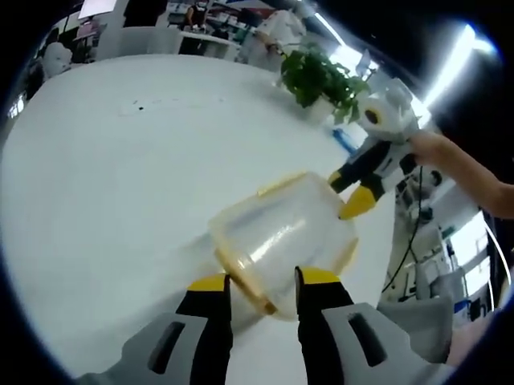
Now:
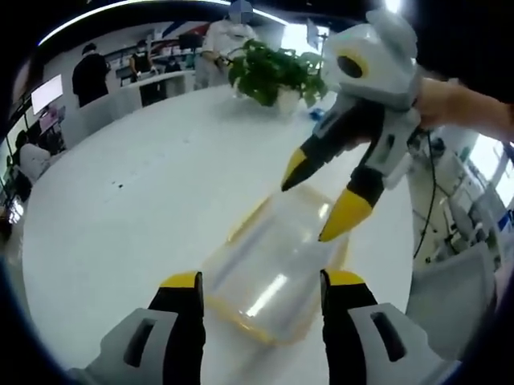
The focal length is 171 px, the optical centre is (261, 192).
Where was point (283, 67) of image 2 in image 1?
[333, 80]
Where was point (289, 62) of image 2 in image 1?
[339, 78]
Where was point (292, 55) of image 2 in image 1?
[343, 74]
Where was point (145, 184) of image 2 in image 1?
[168, 119]
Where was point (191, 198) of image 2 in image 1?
[211, 151]
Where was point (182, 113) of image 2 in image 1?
[221, 76]
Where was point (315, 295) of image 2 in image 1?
hidden
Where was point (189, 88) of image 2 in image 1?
[228, 58]
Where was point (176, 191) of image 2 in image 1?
[197, 138]
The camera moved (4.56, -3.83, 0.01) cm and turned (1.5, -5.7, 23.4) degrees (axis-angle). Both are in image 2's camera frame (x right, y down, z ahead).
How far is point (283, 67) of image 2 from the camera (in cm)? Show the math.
In image 1: (333, 80)
Lens distortion: too large to triangulate
Depth by eye ≈ 43.3 cm
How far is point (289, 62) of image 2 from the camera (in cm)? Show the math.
In image 1: (339, 78)
Lens distortion: too large to triangulate
Depth by eye ≈ 43.3 cm
